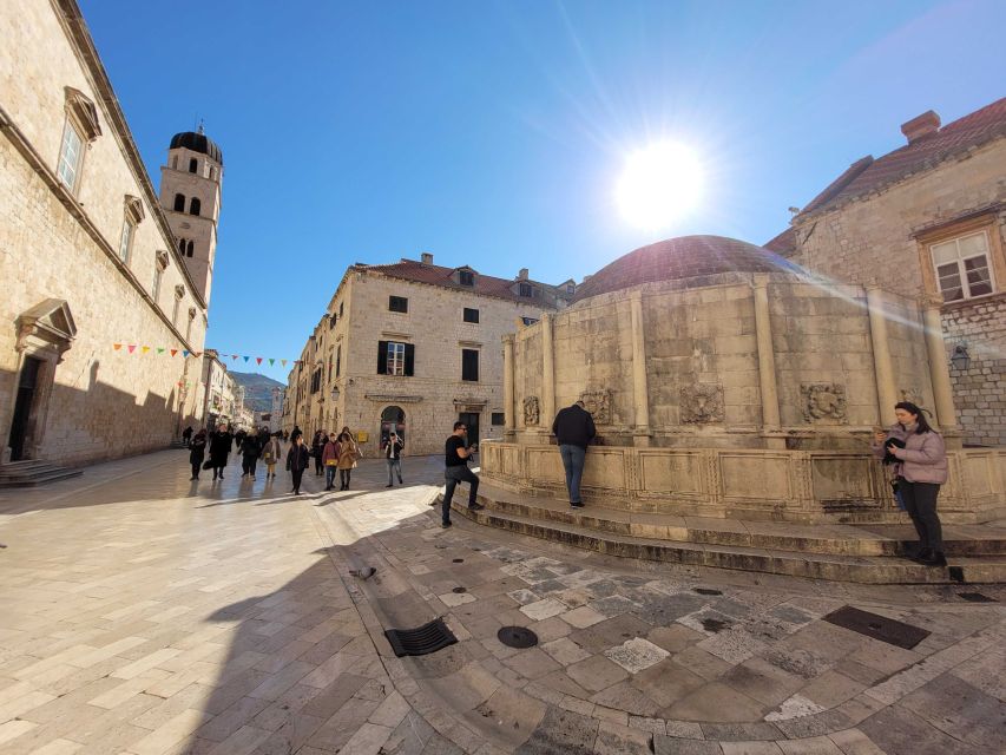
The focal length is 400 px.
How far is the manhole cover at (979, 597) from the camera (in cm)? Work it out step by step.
Endpoints: (956, 594), (997, 600)
Physical span: about 40.6 cm
Span in the image = sqrt((997 - 956)^2 + (600 - 594)^2) = 41 px
Distance = focal length * physical span / span in the image = 400 * 40.6 / 41 = 396.1 cm
